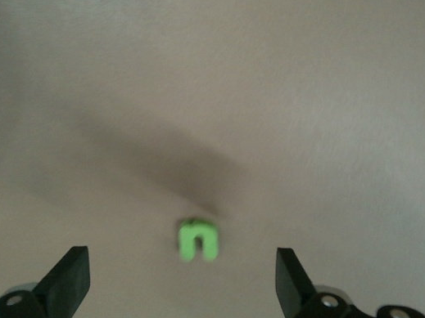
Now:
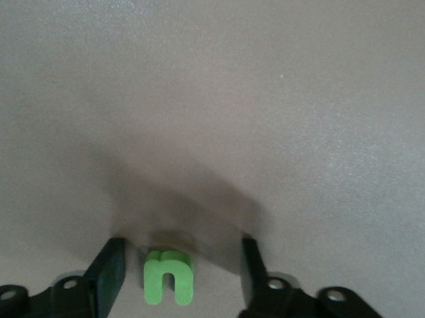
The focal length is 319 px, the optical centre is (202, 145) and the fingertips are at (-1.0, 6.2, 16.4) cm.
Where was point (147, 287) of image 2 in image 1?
[183, 248]
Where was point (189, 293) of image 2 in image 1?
[214, 250]
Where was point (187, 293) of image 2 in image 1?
[212, 250]
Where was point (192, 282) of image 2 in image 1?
[216, 242]
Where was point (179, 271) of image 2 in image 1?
[206, 235]
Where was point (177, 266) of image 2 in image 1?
[204, 230]
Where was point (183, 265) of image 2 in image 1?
[209, 230]
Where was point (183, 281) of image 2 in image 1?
[209, 242]
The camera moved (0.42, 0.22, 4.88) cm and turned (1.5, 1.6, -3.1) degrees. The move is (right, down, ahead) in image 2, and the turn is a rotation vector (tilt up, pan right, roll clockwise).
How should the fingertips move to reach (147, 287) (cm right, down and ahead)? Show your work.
In image 1: (183, 248)
Lens distortion: small
Without the rotation = (183, 248) rotated by (-1.5, -1.6, 3.1) degrees = (168, 256)
Parallax in y = 256 - 287 = -31 px
Pixels from centre = 256 - 145 = 111 px
Depth = (focal length * move down - pixels from centre * move ahead) / parallax = (319 * 0.22 - 111 * 4.88) / (-31) = (70.18 - 541.68) / (-31) = -471.5 / (-31) = 15.2 cm
Right of the camera = (x - centre x) * depth / focal length = (147 - 202) * 15.2 / 319 = -2.6 cm
Down from the camera = (y - centre y) * depth / focal length = (287 - 145) * 15.2 / 319 = 6.8 cm
From the fingertips = (right, down, depth) - fingertips = (-2.6, 6.8, 15.2) - (-1.0, 6.2, 16.4) = (-1.6, 0.6, -1.2) cm
Would closing now pinch that exact spot? yes
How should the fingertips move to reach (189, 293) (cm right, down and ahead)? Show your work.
In image 1: (214, 250)
Lens distortion: small
Without the rotation = (214, 250) rotated by (-1.5, -1.6, 3.1) degrees = (199, 260)
Parallax in y = 260 - 293 = -33 px
Pixels from centre = 260 - 145 = 115 px
Depth = (focal length * move down - pixels from centre * move ahead) / parallax = (319 * 0.22 - 115 * 4.88) / (-33) = (70.18 - 561.2) / (-33) = -491.02 / (-33) = 14.9 cm
Right of the camera = (x - centre x) * depth / focal length = (189 - 202) * 14.9 / 319 = -0.6 cm
Down from the camera = (y - centre y) * depth / focal length = (293 - 145) * 14.9 / 319 = 6.9 cm
From the fingertips = (right, down, depth) - fingertips = (-0.6, 6.9, 14.9) - (-1.0, 6.2, 16.4) = (0.4, 0.7, -1.5) cm
Would closing now pinch that exact spot? yes
